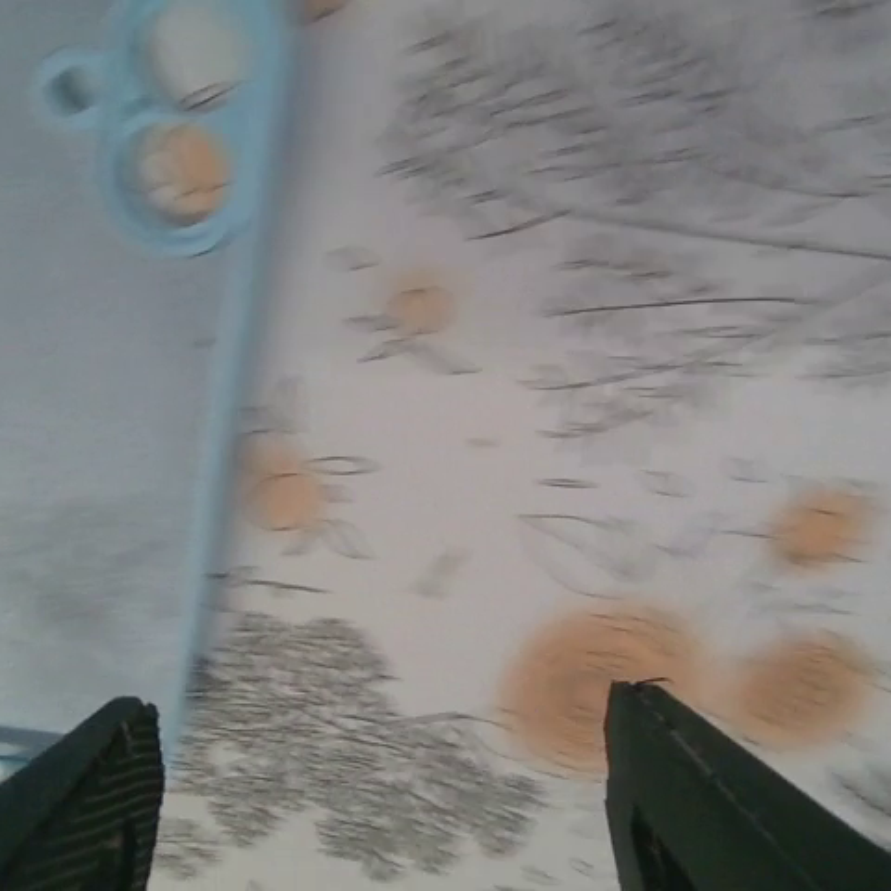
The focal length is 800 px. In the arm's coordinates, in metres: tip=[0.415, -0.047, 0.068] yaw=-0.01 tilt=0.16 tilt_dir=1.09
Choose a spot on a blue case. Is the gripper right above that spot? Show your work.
Blue case: at (8, 323)
Going straight down, the gripper lands at: (371, 541)
Offset right in the image ≈ -0.061 m
Offset up in the image ≈ 0.043 m
Image right, in the arm's axes = (cos(yaw), sin(yaw)) = (cos(-0.01), sin(-0.01)) = (1.000, -0.010)
Image up, in the arm's axes = (-sin(yaw), cos(yaw)) = (0.010, 1.000)
Move = offset right × image right + offset up × image up = -0.061 × (1.000, -0.010) + 0.043 × (0.010, 1.000) = (-0.061, 0.044) m
New position = tip + move = (0.415, -0.047) + (-0.061, 0.044) = (0.354, -0.003) m
Distance to move = √((-0.061)² + 0.044²) = 0.075 m
Lined up (within 0.02 m)? 0.075 ≥ 0.02, so no
